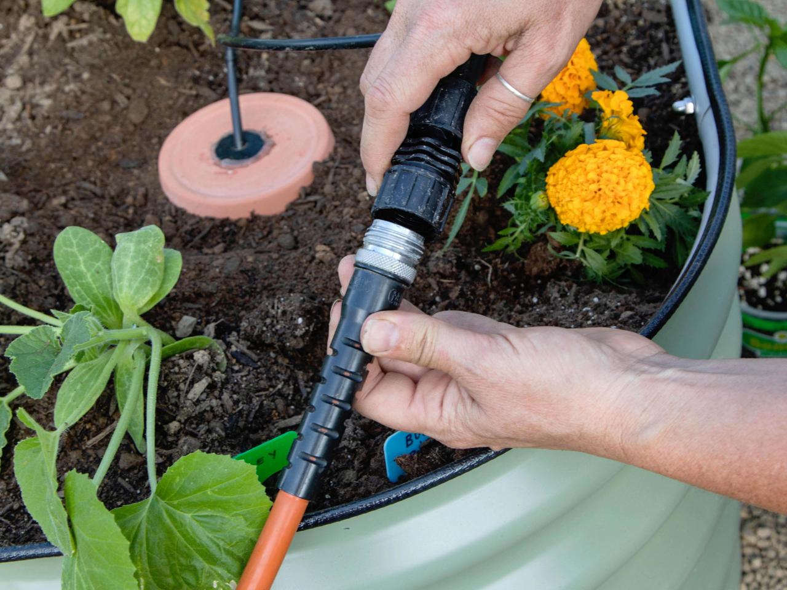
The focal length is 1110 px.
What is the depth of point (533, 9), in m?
0.525
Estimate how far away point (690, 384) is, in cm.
48.2
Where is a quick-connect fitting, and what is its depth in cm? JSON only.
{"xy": [391, 250], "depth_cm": 49.0}
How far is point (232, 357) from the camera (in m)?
0.639
